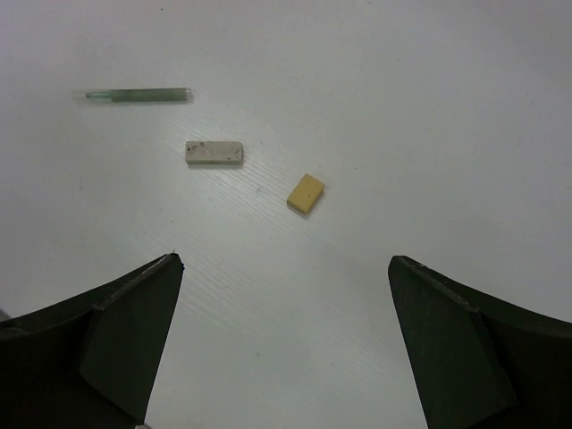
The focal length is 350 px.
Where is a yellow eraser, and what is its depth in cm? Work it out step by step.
Location: (308, 191)
Edges: (296, 208), (316, 179)
Span in the image = sqrt((316 - 296)**2 + (208 - 179)**2) = 35 px
Physical span ~ 3.4 cm
Distance = focal length * physical span / span in the image = 350 * 3.4 / 35 = 34.0 cm
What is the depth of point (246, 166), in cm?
34.2
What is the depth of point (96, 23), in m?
0.39
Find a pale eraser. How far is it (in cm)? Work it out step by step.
Location: (199, 152)
Edges: (185, 153), (242, 153)
Span in the image = 242 - 185 = 57 px
Physical span ~ 5.4 cm
Distance = focal length * physical span / span in the image = 350 * 5.4 / 57 = 33.2 cm
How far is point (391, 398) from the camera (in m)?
0.29
